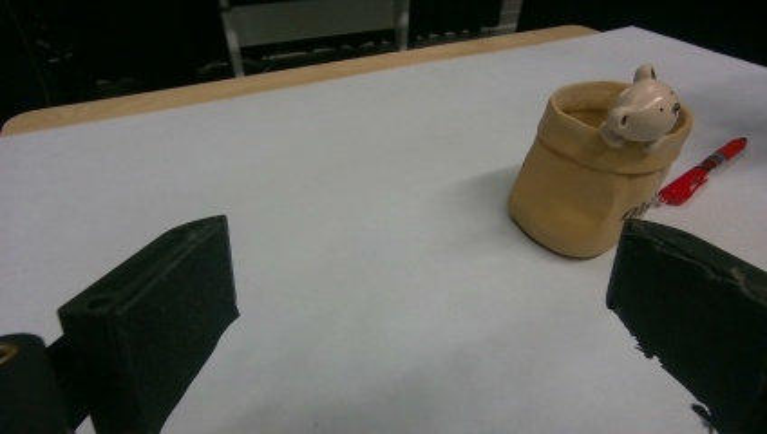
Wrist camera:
> Tell me how wide the cup is. Answer in inches.
2.8
> What depth would a depth sensor at the camera report for the pen in inches?
11.4
> the depth at the cup in inches?
7.8
> How long is the cup, as best you can tell in inches?
4.1
